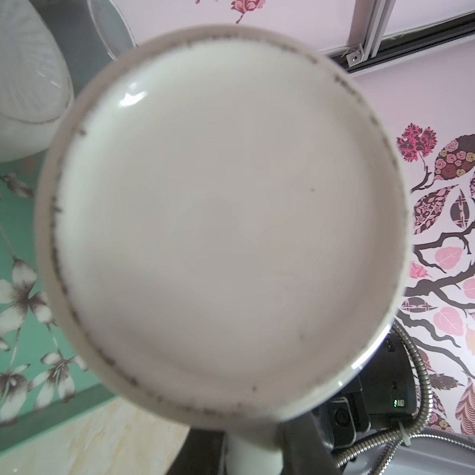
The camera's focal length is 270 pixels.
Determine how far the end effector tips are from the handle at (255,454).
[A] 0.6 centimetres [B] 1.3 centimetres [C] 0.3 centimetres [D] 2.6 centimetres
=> D
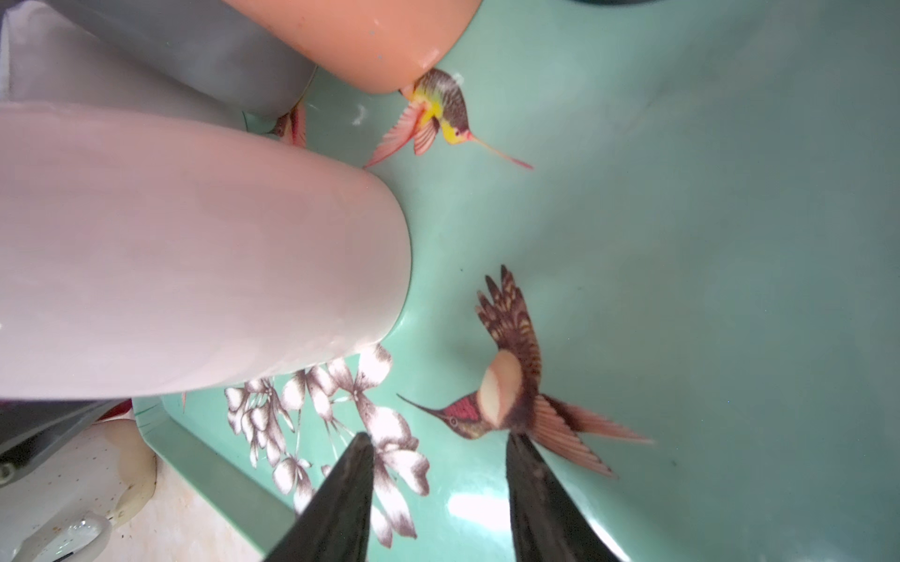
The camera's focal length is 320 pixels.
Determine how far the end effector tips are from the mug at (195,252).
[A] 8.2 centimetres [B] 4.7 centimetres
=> A
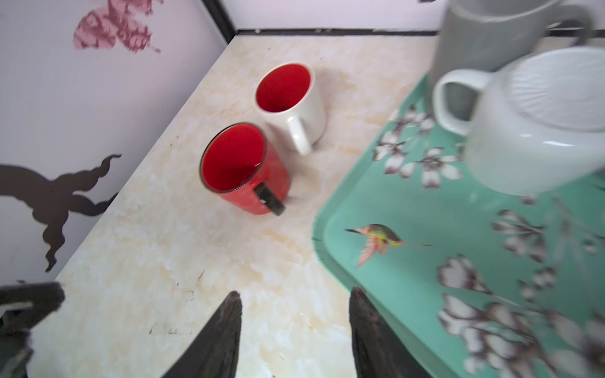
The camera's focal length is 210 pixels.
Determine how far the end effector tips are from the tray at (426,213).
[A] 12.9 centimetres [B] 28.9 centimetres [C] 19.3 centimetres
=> C
